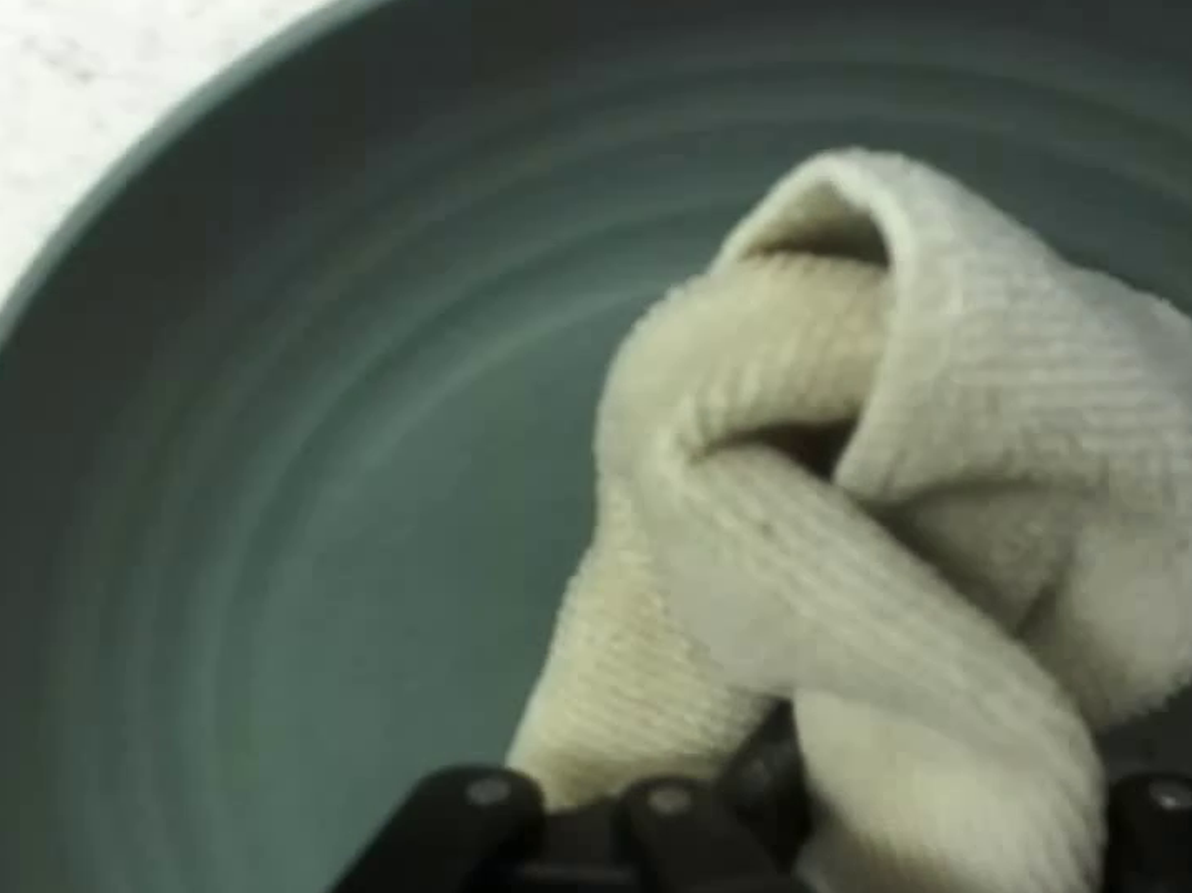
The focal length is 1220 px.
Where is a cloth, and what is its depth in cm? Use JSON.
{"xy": [958, 477], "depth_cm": 12.5}
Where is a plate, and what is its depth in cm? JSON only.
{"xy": [251, 523], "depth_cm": 17.9}
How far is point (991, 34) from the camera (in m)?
0.144
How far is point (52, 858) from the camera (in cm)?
17.9
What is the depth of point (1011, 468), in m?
0.124
